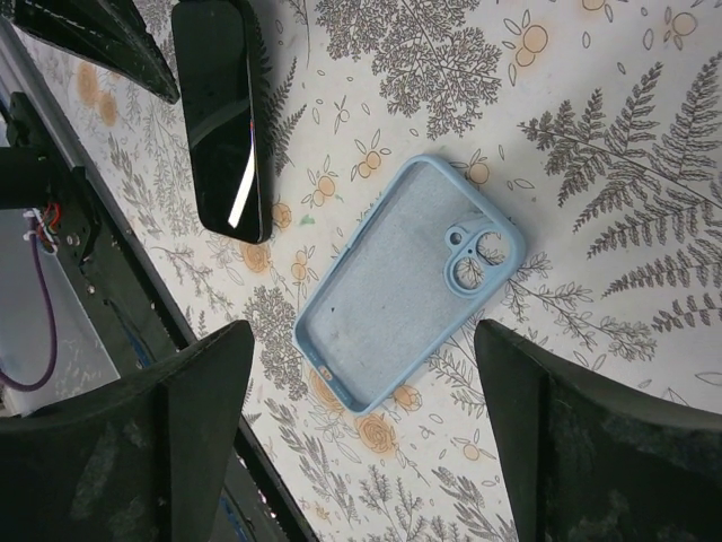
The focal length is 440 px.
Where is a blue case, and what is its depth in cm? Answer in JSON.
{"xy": [434, 248], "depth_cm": 22.9}
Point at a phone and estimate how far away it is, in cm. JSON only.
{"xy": [217, 44], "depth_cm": 27.3}
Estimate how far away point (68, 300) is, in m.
0.52
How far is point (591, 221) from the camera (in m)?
0.19
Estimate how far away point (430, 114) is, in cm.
21.9
